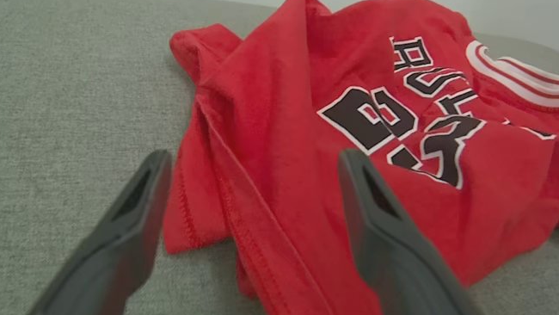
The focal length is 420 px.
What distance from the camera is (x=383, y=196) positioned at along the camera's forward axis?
0.301 ft

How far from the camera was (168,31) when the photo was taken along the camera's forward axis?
0.309m

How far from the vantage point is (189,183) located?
0.175 meters

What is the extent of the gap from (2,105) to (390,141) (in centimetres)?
20.5

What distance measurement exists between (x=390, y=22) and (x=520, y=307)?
0.675ft

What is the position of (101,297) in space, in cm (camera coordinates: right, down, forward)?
(-2.9, 2.3, 6.8)

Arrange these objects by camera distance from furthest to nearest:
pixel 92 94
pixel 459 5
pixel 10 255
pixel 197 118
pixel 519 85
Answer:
pixel 459 5 > pixel 519 85 > pixel 92 94 > pixel 197 118 > pixel 10 255

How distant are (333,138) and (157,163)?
0.144 m

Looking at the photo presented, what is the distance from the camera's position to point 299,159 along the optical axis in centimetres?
17.8

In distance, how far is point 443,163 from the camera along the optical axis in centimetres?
22.6

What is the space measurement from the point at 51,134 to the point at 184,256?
9.0 cm

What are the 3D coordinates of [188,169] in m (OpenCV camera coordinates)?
(-0.039, 0.005, 0.179)

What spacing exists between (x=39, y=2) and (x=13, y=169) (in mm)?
190

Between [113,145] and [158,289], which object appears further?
[113,145]

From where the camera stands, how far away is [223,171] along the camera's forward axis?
17.3 centimetres

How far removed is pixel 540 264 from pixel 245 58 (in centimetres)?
18.7

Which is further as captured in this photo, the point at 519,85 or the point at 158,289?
the point at 519,85

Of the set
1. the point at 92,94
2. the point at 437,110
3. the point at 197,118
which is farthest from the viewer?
the point at 437,110

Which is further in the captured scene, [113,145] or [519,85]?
[519,85]

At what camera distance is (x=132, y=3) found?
339mm

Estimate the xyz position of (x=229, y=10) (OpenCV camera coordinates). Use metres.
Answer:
(-0.049, -0.141, 0.393)

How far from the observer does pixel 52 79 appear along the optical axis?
8.82 inches

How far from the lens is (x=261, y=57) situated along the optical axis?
211mm
